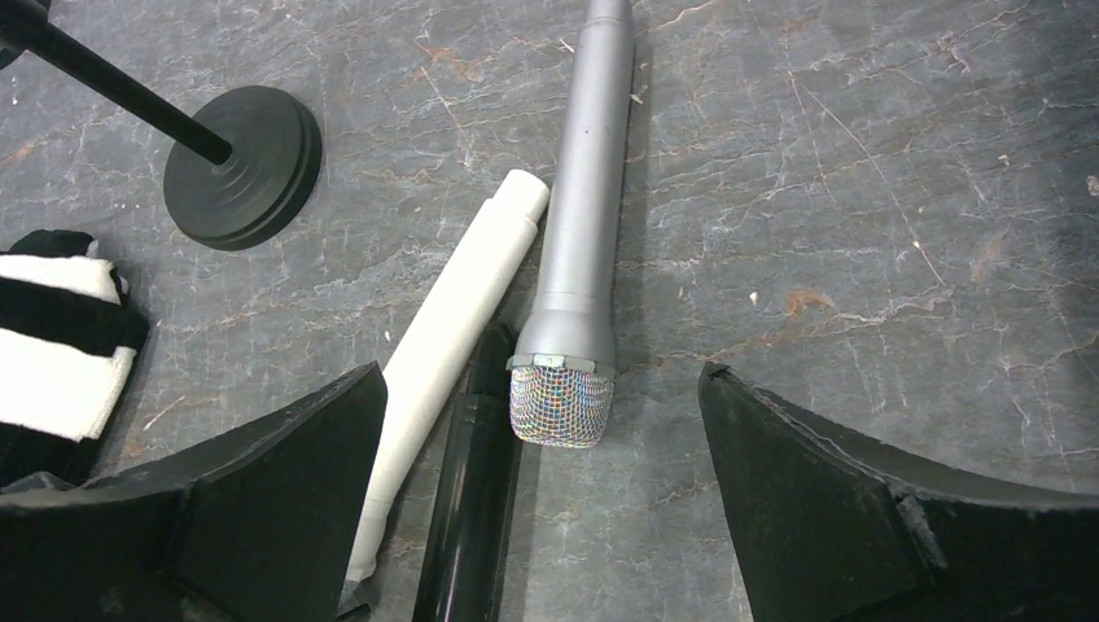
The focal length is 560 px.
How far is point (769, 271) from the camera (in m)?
0.26
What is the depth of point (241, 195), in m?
0.34
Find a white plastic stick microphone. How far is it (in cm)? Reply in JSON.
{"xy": [437, 344], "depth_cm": 26.4}
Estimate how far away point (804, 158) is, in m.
0.27
